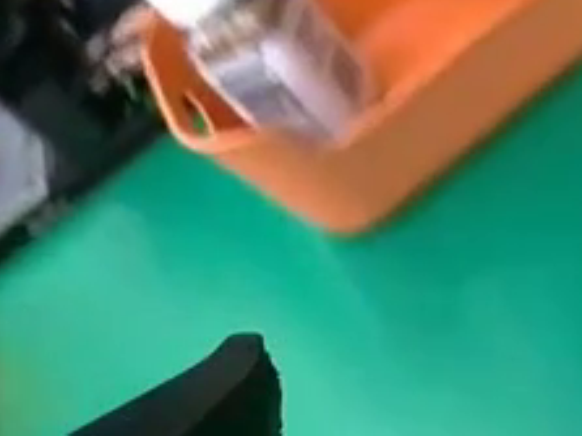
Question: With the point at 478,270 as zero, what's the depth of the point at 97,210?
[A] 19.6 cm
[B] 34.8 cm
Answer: [A] 19.6 cm

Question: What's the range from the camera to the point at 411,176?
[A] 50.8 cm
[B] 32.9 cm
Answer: [B] 32.9 cm

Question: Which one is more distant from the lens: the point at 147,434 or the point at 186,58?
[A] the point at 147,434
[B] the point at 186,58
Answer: [B] the point at 186,58

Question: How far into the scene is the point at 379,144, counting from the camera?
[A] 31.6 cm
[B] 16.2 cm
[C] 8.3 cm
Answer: [A] 31.6 cm

